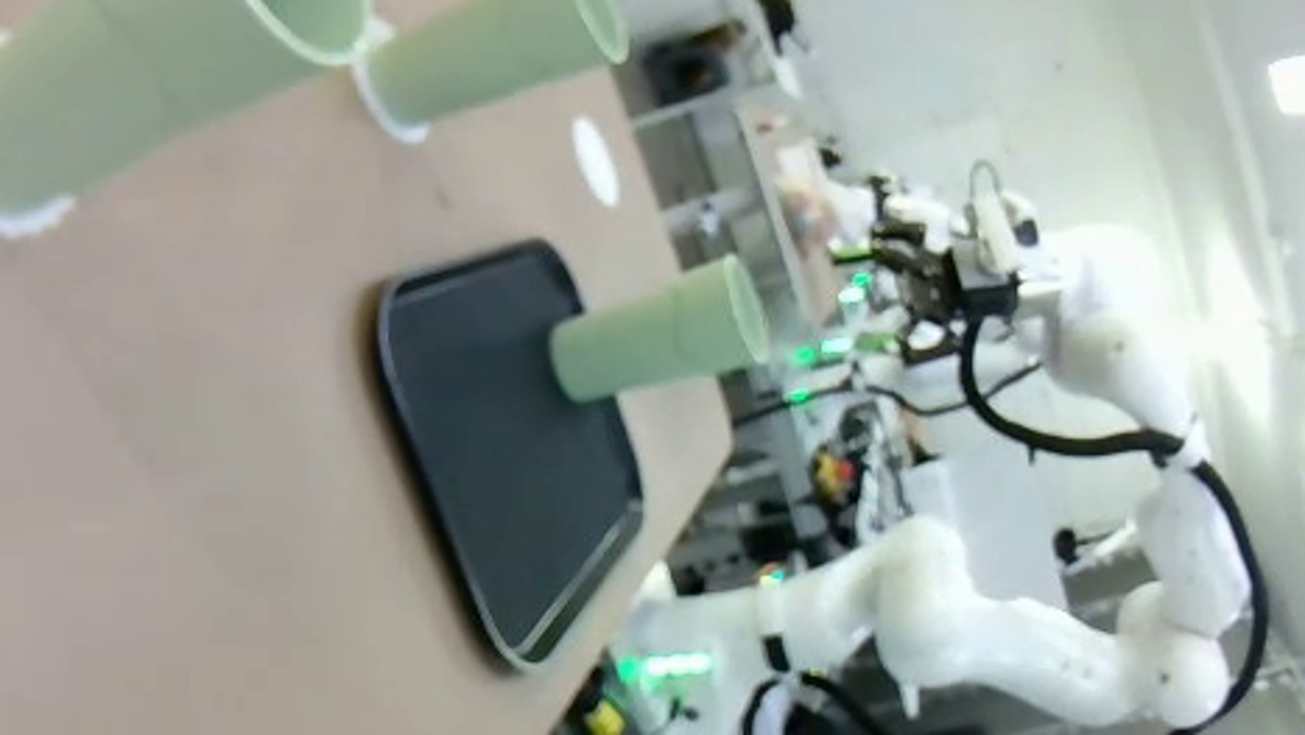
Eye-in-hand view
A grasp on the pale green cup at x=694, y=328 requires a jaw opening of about 6.9 cm.
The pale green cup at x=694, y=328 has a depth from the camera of 76.2 cm.
